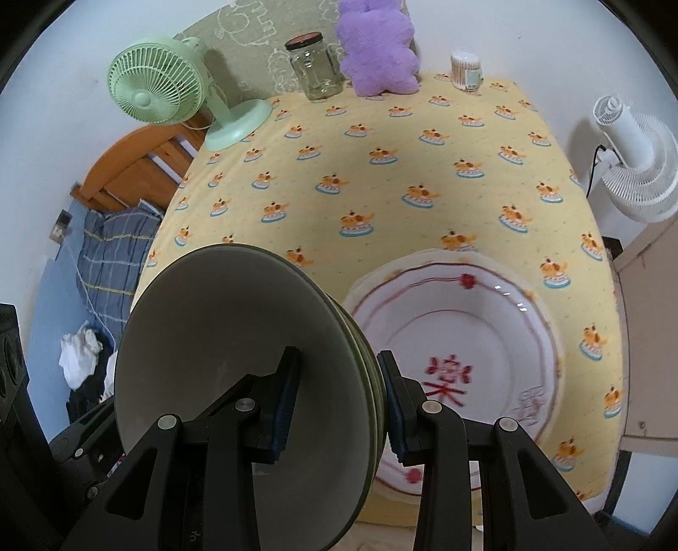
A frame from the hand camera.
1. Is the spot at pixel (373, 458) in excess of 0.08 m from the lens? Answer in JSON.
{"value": false}
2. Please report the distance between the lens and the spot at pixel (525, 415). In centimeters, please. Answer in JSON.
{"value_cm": 14.0}
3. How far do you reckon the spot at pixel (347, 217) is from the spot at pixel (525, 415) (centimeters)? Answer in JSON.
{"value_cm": 26.7}
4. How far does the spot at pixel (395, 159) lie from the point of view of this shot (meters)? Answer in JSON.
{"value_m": 0.307}
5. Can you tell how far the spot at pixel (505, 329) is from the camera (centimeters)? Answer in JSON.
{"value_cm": 17.4}
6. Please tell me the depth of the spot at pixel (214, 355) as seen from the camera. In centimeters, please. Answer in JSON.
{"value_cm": 12.5}
